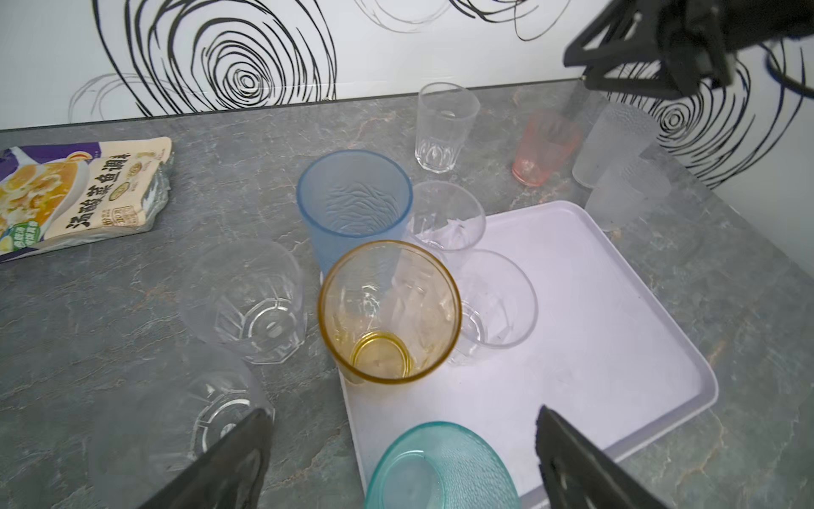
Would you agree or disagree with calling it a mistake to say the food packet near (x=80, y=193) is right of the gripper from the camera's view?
agree
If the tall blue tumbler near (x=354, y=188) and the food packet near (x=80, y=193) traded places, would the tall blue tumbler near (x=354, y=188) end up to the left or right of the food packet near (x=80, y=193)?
left
